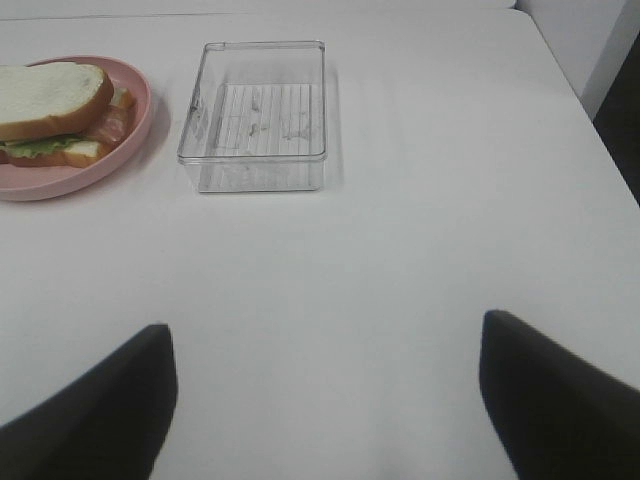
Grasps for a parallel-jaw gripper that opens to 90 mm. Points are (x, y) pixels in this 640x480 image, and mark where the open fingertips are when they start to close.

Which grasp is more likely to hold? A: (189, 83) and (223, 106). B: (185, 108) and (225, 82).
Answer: A

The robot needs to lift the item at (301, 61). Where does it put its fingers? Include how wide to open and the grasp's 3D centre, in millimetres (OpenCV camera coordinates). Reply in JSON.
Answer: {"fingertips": [[179, 115], [220, 118]], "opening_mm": 43, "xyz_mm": [-121, -105, 509]}

